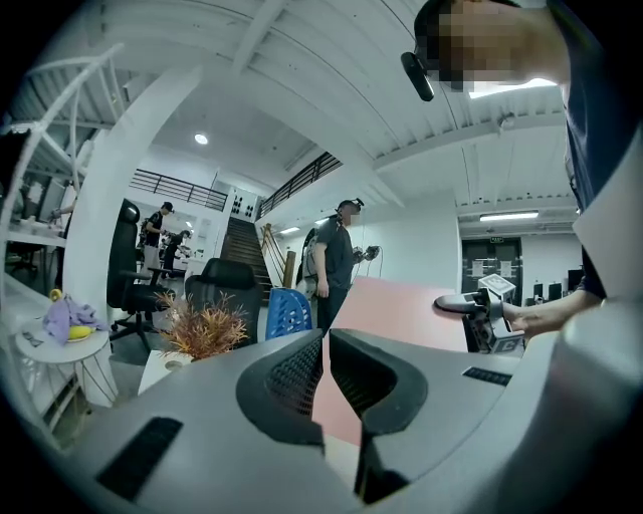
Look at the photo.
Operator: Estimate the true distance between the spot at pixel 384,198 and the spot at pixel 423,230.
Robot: 3.3 ft
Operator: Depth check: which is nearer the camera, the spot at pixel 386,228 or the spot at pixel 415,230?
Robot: the spot at pixel 415,230
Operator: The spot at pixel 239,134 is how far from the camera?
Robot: 11.5 ft
